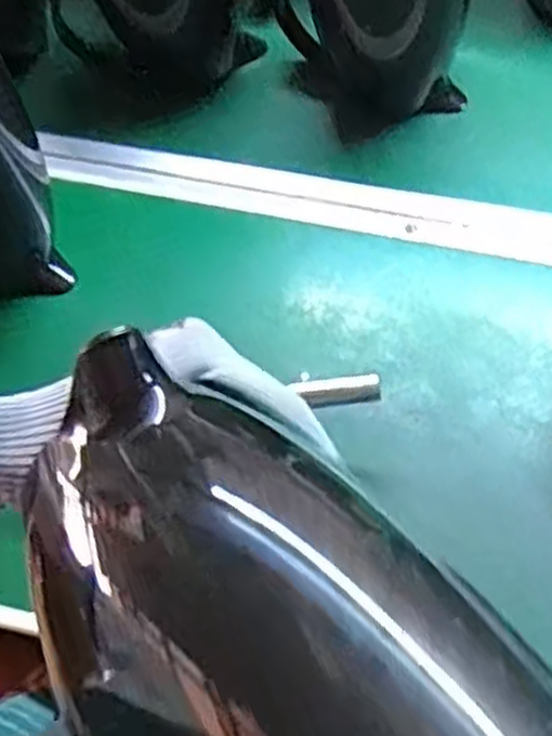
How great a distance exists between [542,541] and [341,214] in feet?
0.953

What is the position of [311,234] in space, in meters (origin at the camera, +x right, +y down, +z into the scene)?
(0.029, -0.105, 0.668)

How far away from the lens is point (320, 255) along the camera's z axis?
0.655 meters

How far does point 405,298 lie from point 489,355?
0.250 feet

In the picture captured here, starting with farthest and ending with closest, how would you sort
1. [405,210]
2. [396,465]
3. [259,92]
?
1. [259,92]
2. [405,210]
3. [396,465]

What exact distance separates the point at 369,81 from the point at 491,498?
35.5 centimetres

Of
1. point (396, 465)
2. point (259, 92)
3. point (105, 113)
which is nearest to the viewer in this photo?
point (396, 465)

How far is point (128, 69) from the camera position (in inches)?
32.20

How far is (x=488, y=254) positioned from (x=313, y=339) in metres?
0.153

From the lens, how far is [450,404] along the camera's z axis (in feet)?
1.902

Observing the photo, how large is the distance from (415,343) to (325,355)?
0.213ft

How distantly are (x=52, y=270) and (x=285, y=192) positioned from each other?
185 millimetres

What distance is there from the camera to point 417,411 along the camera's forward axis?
1.903 feet

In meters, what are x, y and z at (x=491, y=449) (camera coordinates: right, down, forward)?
(0.145, 0.054, 0.562)

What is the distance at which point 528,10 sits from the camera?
750 mm

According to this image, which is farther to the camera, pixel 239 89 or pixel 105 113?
pixel 105 113

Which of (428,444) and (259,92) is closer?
(428,444)

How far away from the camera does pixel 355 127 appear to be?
71.3cm

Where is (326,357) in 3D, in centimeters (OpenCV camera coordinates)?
(3.8, -0.8, 61.2)

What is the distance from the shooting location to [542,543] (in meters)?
0.527

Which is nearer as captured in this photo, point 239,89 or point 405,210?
point 405,210

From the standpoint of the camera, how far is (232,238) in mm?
680

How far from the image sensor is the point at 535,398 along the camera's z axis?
575 mm
